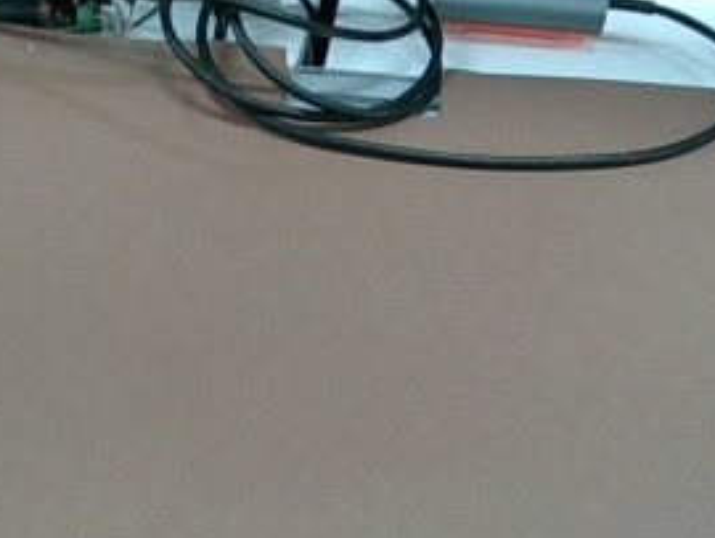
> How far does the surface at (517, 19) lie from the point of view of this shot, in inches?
approx. 21.9 inches
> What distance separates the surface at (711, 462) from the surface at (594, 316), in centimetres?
approx. 7.5 centimetres
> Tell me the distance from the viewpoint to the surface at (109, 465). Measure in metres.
approx. 0.351 metres
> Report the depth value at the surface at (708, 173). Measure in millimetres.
approx. 480 millimetres
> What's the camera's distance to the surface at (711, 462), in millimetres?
approx. 362 millimetres
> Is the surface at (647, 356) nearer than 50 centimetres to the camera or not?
yep
